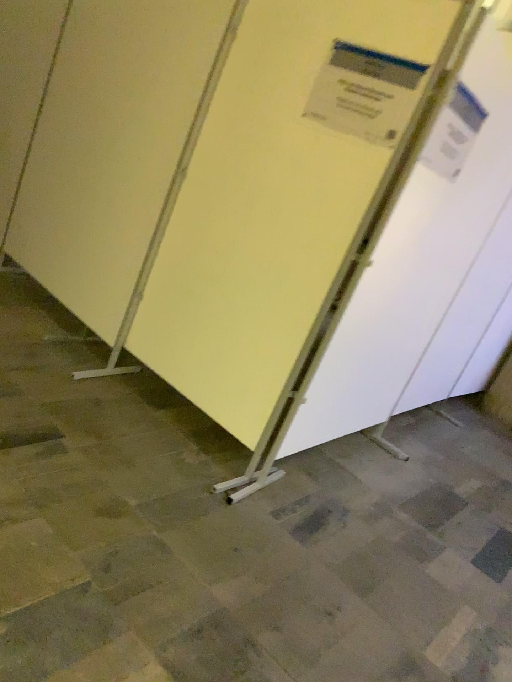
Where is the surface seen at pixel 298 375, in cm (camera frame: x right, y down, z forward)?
(17, 17, 223)

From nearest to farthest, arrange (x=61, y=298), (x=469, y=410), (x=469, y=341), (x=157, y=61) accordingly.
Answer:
1. (x=157, y=61)
2. (x=61, y=298)
3. (x=469, y=341)
4. (x=469, y=410)

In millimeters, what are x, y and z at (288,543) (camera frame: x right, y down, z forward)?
(122, 785, 2117)

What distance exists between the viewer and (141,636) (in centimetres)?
150

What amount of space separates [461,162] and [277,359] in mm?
1089

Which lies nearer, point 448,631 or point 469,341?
point 448,631

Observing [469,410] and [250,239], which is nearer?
[250,239]

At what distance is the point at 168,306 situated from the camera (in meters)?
2.63

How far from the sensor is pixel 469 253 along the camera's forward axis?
9.71 ft

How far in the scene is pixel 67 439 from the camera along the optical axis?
2.16 meters

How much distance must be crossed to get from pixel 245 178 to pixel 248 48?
53 cm

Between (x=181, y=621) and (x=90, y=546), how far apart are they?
36cm

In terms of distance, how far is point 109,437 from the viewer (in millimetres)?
2295

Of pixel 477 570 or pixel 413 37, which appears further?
pixel 477 570

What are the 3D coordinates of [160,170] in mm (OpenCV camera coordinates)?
(-432, -740, 2566)

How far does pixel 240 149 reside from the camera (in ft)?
7.83

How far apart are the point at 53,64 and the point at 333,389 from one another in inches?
92.3

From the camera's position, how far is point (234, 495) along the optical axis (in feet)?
7.41

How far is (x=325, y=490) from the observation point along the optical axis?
259cm

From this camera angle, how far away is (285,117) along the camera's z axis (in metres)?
2.25

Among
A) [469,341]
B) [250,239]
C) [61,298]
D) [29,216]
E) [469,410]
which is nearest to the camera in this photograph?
[250,239]

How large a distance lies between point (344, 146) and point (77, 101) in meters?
1.63

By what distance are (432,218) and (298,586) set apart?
1524 millimetres
